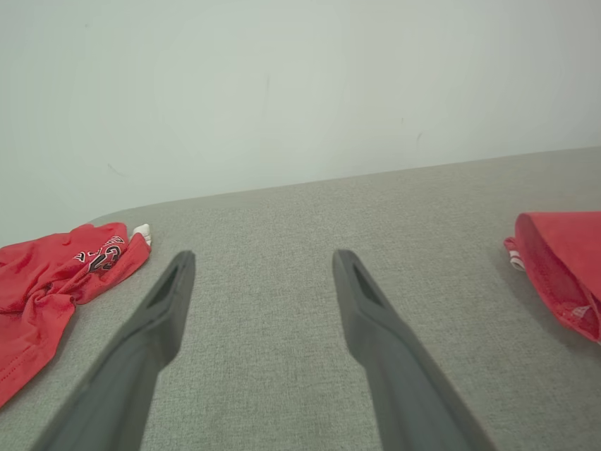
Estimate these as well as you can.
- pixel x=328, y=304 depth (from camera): 273 millimeters
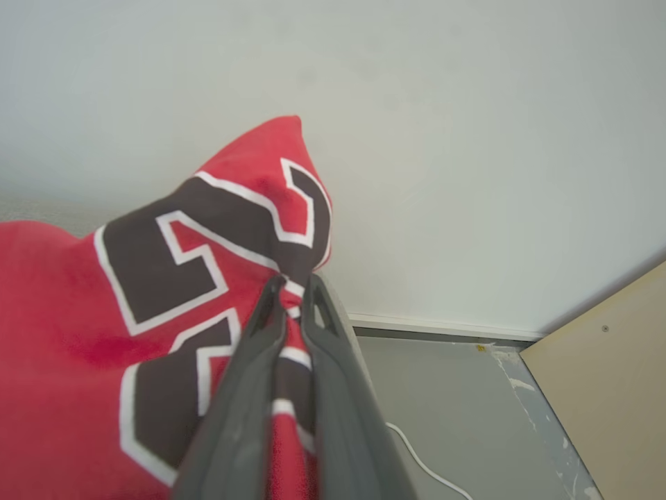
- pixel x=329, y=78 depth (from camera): 353 millimeters
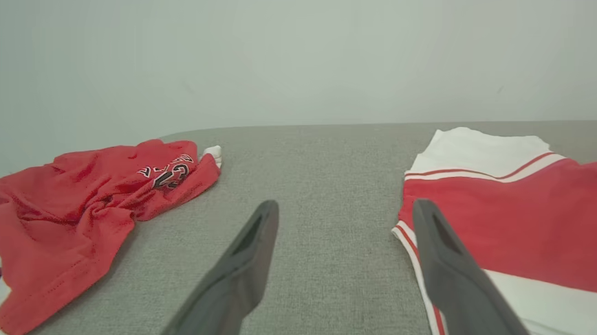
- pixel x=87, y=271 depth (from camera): 252 millimeters
